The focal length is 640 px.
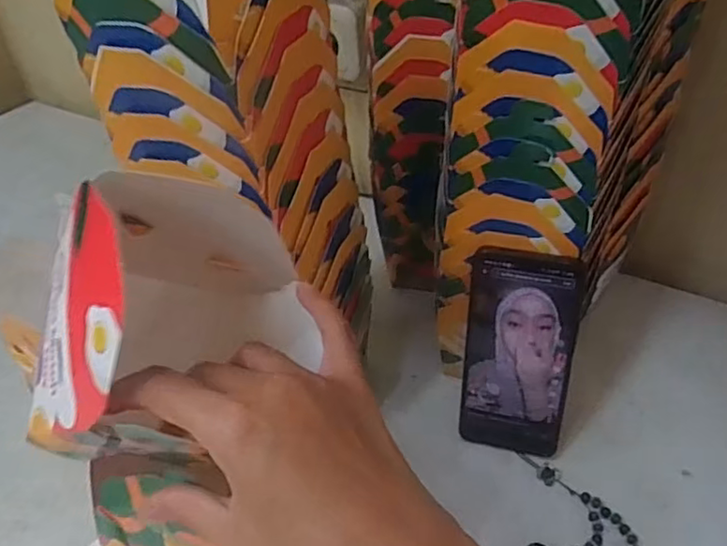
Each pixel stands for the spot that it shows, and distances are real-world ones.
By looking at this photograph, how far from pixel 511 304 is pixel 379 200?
0.644 feet

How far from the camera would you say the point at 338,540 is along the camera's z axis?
0.691 ft

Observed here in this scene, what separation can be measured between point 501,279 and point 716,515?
0.773 ft

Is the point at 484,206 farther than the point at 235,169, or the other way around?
the point at 484,206

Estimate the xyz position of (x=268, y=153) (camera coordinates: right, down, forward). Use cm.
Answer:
(-5.2, -6.6, 35.7)

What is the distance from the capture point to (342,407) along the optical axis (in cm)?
23.9

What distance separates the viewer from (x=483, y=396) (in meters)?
0.488

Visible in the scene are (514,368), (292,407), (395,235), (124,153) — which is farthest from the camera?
(395,235)

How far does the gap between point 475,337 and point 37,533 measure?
1.132 feet

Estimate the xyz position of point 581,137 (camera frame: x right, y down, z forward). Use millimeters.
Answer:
(132, -82, 380)

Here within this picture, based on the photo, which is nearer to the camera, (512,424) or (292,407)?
(292,407)

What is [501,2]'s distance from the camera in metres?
0.349

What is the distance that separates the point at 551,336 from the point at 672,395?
0.538ft

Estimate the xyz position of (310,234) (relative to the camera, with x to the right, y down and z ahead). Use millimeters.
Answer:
(-33, -24, 402)

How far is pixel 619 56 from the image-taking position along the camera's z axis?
34.1 centimetres

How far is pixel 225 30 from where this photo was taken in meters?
0.312

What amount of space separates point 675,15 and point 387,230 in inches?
11.69

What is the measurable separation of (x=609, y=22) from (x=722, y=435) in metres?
0.349

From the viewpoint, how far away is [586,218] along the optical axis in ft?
1.344

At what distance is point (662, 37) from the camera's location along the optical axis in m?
0.452

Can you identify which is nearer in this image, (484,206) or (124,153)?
(124,153)

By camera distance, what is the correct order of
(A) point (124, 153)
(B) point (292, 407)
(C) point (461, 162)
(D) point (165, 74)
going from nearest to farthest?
(B) point (292, 407)
(D) point (165, 74)
(A) point (124, 153)
(C) point (461, 162)

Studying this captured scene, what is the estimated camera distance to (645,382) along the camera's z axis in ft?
1.802
